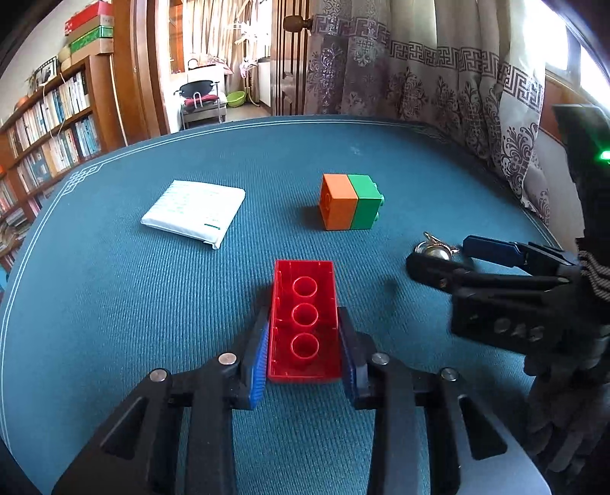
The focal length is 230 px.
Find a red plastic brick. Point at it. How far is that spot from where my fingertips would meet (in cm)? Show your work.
Where the fingertips would meet: at (300, 314), depth ≈ 13.1 cm
Red plastic brick: at (304, 336), depth ≈ 10.0 cm
Forward = object depth − fingertip depth = 10.0 − 13.1 = -3.1 cm
Right of the fingertips ≈ 0.1 cm
Down from the fingertips ≈ 0.2 cm
Total distance = √(forward² + right² + down²) = √((-3.1)² + 0.1² + 0.2²) = 3.1 cm
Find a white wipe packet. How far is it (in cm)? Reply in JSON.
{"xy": [198, 210], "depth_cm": 15.7}
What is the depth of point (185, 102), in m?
2.184
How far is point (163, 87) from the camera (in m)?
1.557
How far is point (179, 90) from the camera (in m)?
2.032
